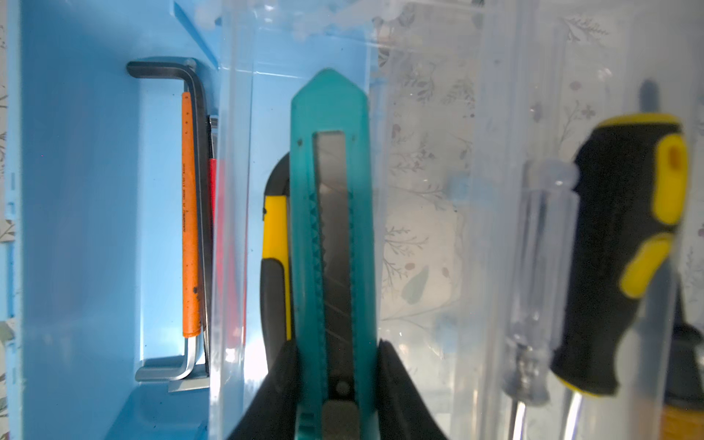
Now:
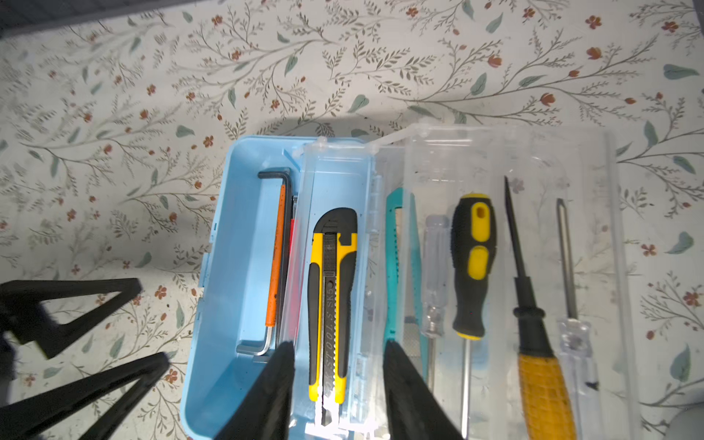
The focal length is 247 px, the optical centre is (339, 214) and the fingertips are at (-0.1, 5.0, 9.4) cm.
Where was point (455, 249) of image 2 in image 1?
[593, 237]
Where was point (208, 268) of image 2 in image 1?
[15, 277]
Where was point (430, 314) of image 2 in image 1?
[524, 360]
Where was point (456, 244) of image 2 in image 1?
[599, 227]
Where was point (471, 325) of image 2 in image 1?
[605, 379]
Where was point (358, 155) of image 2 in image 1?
[343, 31]
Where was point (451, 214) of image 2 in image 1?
[569, 159]
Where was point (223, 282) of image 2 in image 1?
[77, 288]
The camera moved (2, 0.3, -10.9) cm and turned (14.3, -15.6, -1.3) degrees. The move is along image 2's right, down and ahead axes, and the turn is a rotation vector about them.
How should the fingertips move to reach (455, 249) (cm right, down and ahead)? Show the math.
Match in image 1: (593, 237)
Lens distortion: small
With the camera's turn undone = (593, 237) rotated by (-14.3, 15.6, 1.3) degrees = (826, 341)
Disparity in x = 826 - 455 = 371 px
Pixels from centre = 826 - 339 = 487 px
Depth = (focal length * move right - pixels from centre * move ahead) / disparity = (247 * 2 - 487 * (-10.9)) / 371 = (494 - (-5308.3)) / 371 = 5802.3 / 371 = 15.6 cm
Right of the camera = (x - centre x) * depth / focal length = (455 - 339) * 15.6 / 247 = 7.3 cm
Down from the camera = (y - centre y) * depth / focal length = (249 - 214) * 15.6 / 247 = 2.2 cm
Offset = (right, down, depth) - fingertips = (7.3, 2.2, 15.6) - (-0.1, 5.0, 9.4) = (7.4, -2.8, 6.2) cm
Between the fingers? no
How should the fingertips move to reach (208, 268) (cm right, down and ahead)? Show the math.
Match in image 1: (15, 277)
Lens distortion: small
With the camera's turn undone = (15, 277) rotated by (-14.3, 15.6, 1.3) degrees = (134, 317)
Disparity in x = 134 - 208 = -74 px
Pixels from centre = 134 - 339 = -205 px
Depth = (focal length * move right - pixels from centre * move ahead) / disparity = (247 * 2 - (-205) * (-10.9)) / (-74) = (494 - 2234.5) / (-74) = -1740.5 / (-74) = 23.5 cm
Right of the camera: about -12.5 cm
Down from the camera: about 4.8 cm
Offset = (right, down, depth) - fingertips = (-12.5, 4.8, 23.5) - (-0.1, 5.0, 9.4) = (-12.4, -0.2, 14.1) cm
Between the fingers? no
